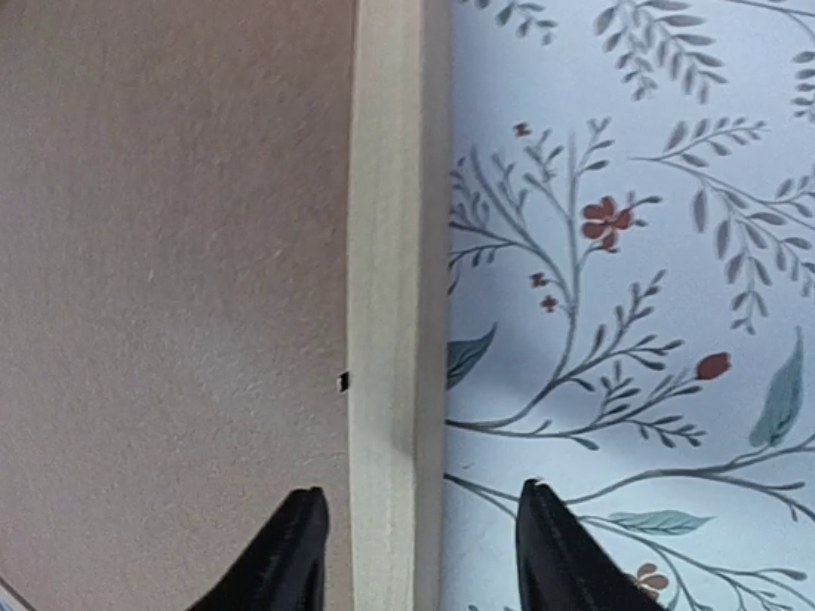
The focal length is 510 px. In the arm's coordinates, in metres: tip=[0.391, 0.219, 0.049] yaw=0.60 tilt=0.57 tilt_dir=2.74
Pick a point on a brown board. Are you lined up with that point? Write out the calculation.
Brown board: at (145, 166)
Spot straight below the gripper: (469, 443)
Offset right in the picture ≈ -0.114 m
Offset up in the picture ≈ 0.088 m
Picture right, in the arm's axes = (cos(yaw), sin(yaw)) = (cos(0.60), sin(0.60)) = (0.825, 0.565)
Picture up, in the arm's axes = (-sin(yaw), cos(yaw)) = (-0.565, 0.825)
Move = offset right × picture right + offset up × picture up = -0.114 × (0.825, 0.565) + 0.088 × (-0.565, 0.825) = (-0.144, 0.008) m
Goal = tip + move = (0.391, 0.219) + (-0.144, 0.008) = (0.247, 0.227) m
Distance to move = √((-0.144)² + 0.008²) = 0.144 m
Lined up (within 0.02 m)? 0.144 ≥ 0.02, so no
